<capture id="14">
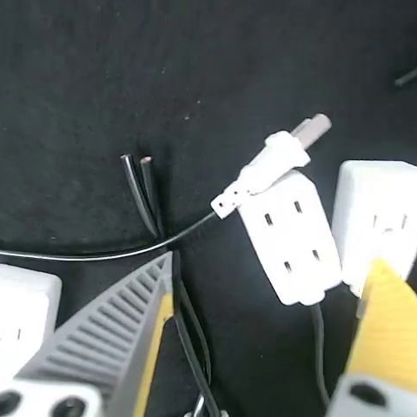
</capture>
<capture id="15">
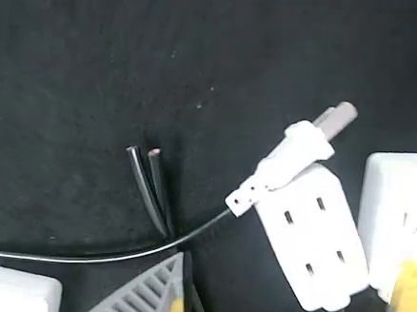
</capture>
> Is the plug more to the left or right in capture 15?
Right
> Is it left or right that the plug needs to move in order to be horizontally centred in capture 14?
Left
